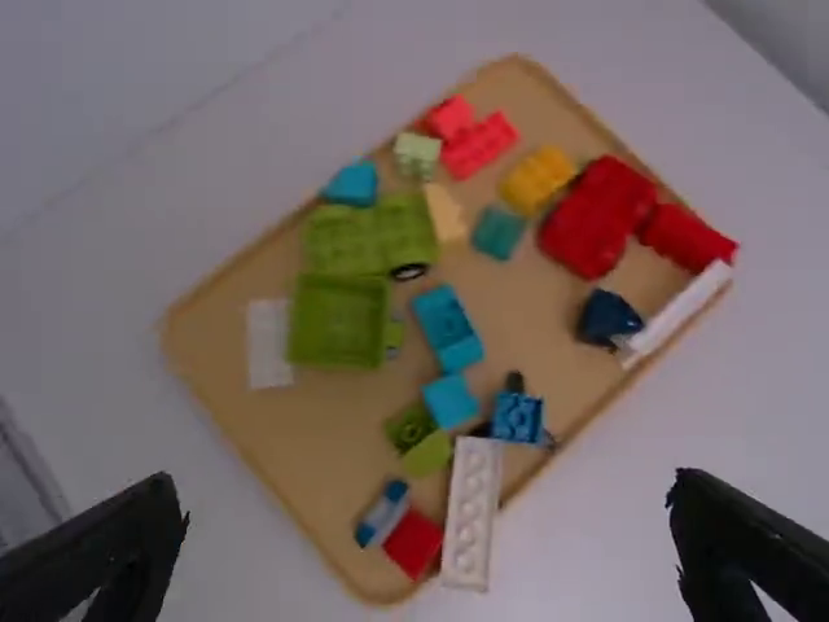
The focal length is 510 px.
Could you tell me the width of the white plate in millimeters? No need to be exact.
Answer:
Around 33 mm
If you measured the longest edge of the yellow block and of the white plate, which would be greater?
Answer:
The white plate
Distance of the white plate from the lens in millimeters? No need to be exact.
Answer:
Around 333 mm
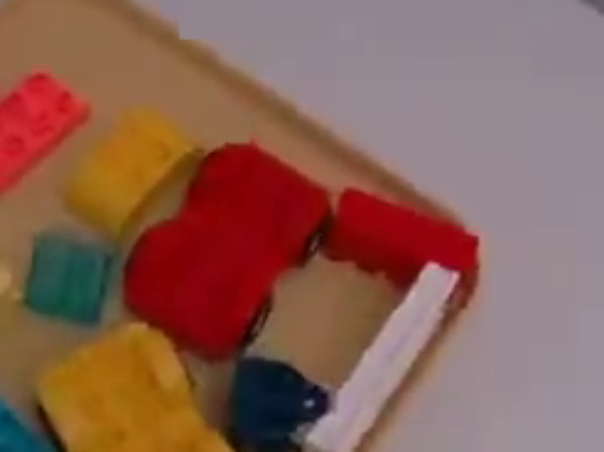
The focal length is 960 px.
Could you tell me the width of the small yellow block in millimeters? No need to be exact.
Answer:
Around 36 mm
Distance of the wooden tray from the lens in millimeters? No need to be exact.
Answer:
Around 432 mm
